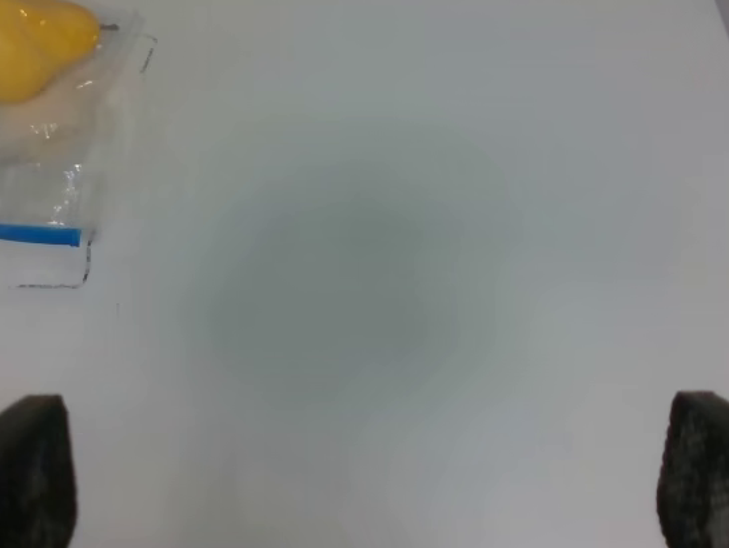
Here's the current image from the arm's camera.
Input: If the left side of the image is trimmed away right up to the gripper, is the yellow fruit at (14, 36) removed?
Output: yes
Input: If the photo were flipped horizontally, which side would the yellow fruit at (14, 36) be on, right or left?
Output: right
